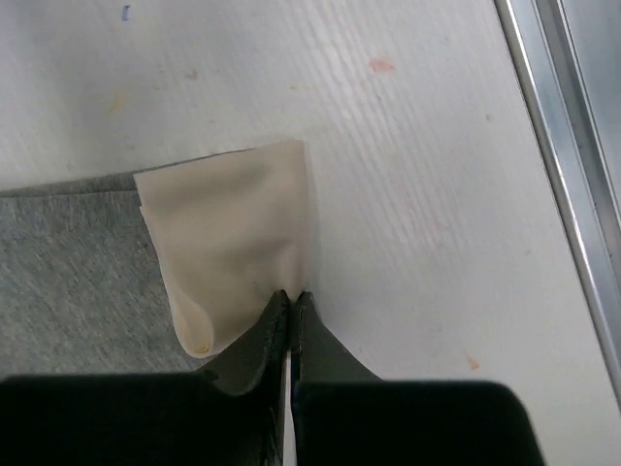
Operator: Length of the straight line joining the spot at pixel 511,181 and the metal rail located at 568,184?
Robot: 23 mm
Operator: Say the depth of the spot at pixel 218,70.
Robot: 140 mm
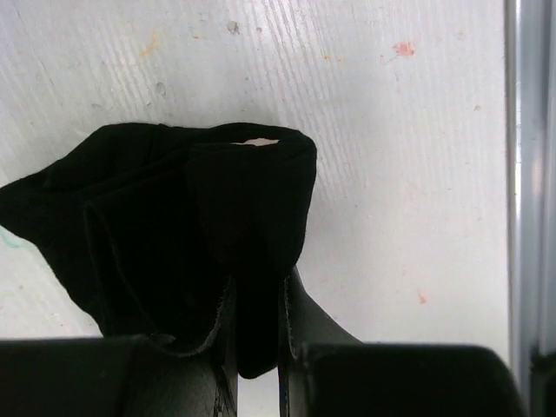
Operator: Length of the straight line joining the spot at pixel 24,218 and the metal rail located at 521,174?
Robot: 223 mm
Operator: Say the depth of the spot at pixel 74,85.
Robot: 118 mm
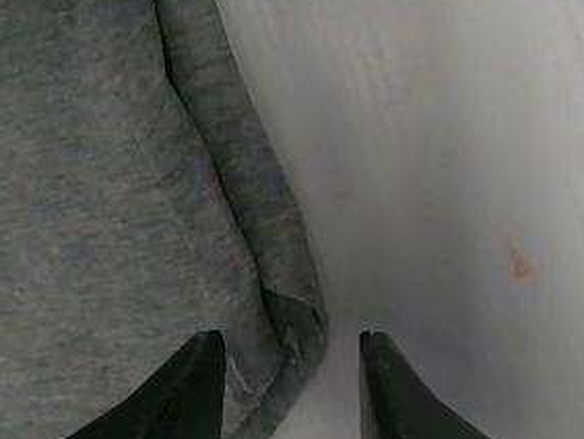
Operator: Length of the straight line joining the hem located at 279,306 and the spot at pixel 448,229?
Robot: 37 mm
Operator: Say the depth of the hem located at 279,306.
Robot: 162 mm
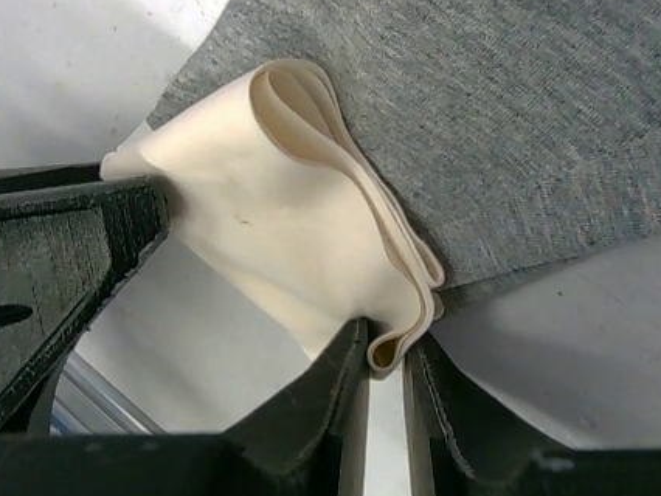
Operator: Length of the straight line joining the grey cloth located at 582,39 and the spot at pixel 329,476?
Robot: 76 mm
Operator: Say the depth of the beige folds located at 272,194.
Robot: 128 mm
